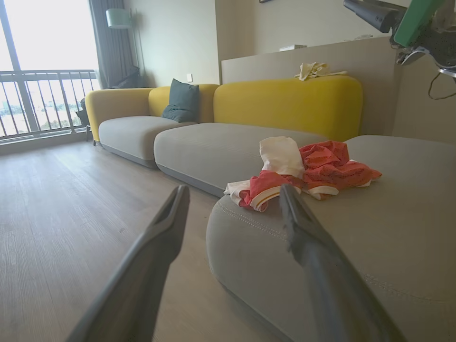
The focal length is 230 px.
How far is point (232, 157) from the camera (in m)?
1.093
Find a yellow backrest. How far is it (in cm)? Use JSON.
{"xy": [315, 105], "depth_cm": 127.3}
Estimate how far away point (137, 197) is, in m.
1.348
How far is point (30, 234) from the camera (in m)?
1.024
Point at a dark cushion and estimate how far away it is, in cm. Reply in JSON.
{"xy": [182, 110], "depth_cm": 183.5}
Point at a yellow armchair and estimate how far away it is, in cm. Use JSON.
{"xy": [112, 103], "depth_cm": 227.7}
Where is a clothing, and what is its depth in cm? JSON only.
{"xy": [334, 174], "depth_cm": 53.5}
